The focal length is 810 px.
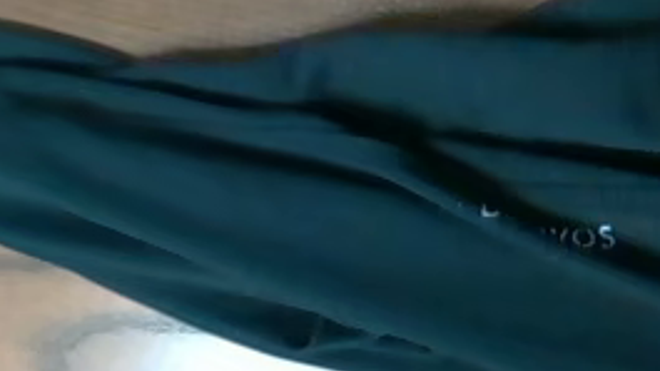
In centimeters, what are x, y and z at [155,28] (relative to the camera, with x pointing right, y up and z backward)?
(-6.8, 6.1, -31.1)

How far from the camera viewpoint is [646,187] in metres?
0.242

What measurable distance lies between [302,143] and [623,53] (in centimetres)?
10.2

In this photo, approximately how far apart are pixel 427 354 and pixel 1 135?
186 mm

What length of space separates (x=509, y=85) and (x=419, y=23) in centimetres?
4.1

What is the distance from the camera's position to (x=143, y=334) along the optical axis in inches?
12.56

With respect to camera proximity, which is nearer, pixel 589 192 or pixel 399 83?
pixel 589 192

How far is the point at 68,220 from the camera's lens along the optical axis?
12.36 inches

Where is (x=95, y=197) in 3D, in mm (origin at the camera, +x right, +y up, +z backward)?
(-88, -5, -296)

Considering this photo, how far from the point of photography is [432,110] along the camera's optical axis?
0.268m

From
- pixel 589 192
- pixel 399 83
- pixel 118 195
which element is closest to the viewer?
pixel 589 192

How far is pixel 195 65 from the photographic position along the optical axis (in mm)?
300

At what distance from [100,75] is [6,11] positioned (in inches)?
2.46

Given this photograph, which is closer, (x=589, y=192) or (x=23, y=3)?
(x=589, y=192)

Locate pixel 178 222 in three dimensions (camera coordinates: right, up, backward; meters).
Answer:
(-0.055, -0.014, -0.289)

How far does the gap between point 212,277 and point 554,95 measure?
12.9 centimetres

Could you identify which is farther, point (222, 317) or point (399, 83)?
point (222, 317)

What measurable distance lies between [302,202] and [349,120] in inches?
1.26

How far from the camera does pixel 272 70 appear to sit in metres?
0.288

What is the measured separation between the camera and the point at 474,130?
0.264m

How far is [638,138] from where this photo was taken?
0.246 m

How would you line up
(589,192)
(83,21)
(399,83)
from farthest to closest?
1. (83,21)
2. (399,83)
3. (589,192)

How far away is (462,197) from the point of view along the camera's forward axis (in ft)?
0.830
